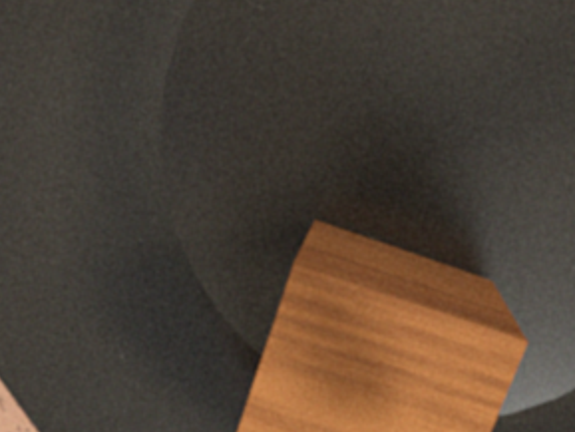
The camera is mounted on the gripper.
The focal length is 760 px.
Which sits in front relative to the camera, the cube at (377, 373) or the plate at (470, 98)?
1: the plate
2: the cube
2: the cube
Looking at this photo, what's the depth of the spot at pixel (486, 24)?
1: 8.8 cm
2: 16.3 cm
2: 16.3 cm
Check whether the spot at pixel (305, 180) lies at a greater depth than the spot at pixel (367, 347).
1: Yes
2: No
1: Yes
Between the spot at pixel (199, 263) and the spot at pixel (295, 271), which is at greater depth?
1: the spot at pixel (199, 263)
2: the spot at pixel (295, 271)
1: the spot at pixel (199, 263)
Camera distance of the spot at pixel (291, 56)?
1: 10.3 cm
2: 17.0 cm
2: 17.0 cm
